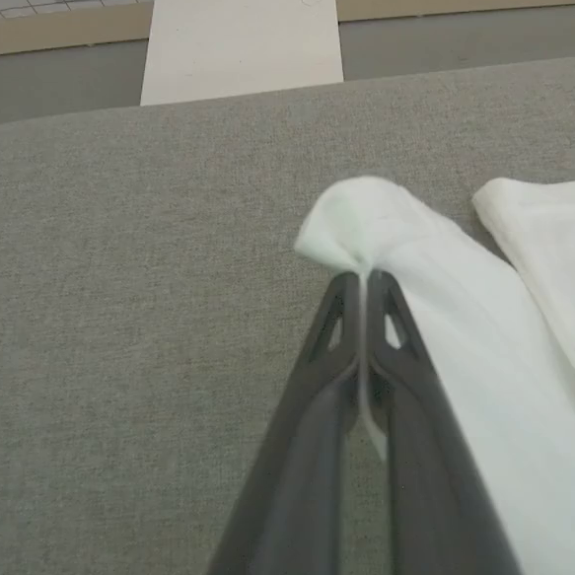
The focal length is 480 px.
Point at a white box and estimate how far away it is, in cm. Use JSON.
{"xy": [241, 16], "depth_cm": 57.9}
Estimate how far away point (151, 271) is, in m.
0.193
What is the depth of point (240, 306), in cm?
18.3
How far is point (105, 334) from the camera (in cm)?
18.1
